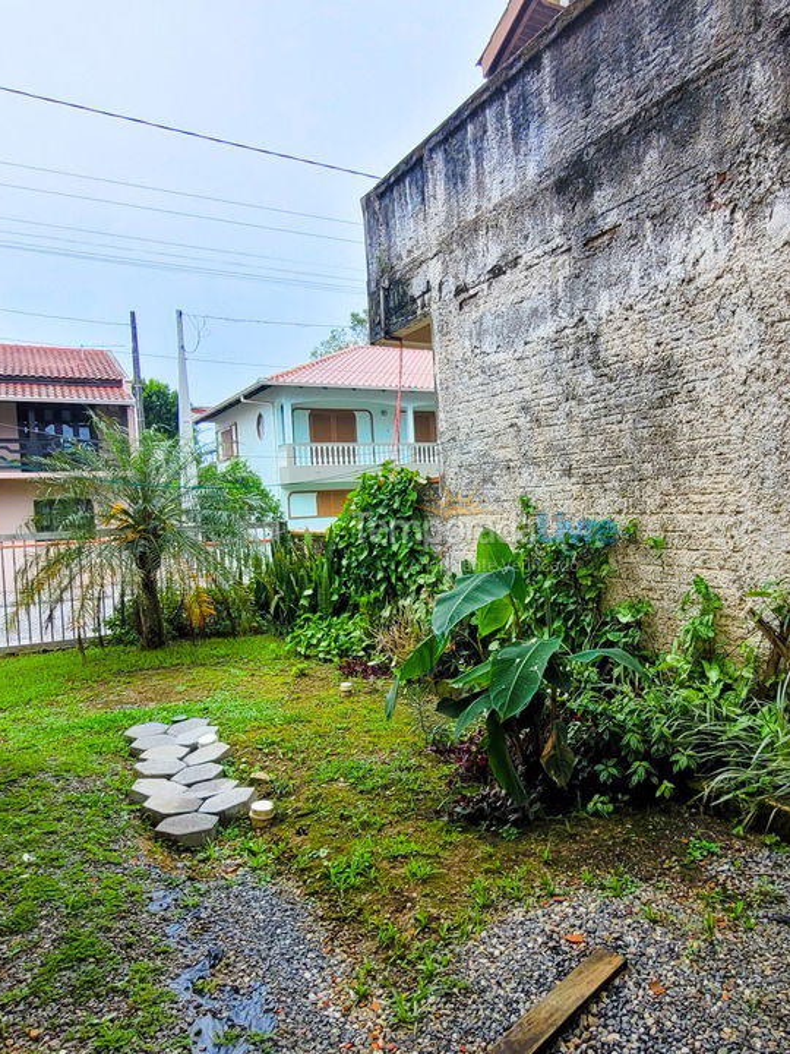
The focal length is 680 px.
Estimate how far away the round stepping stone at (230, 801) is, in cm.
333.6
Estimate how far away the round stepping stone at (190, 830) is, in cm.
308.6
